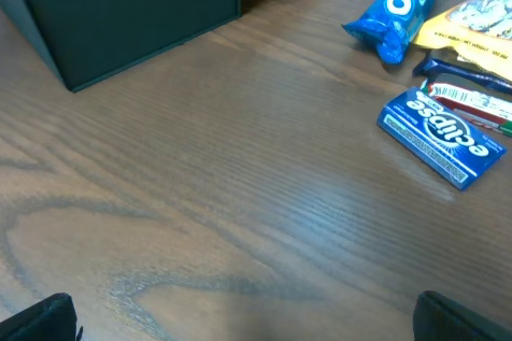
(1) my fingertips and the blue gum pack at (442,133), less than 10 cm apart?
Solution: No.
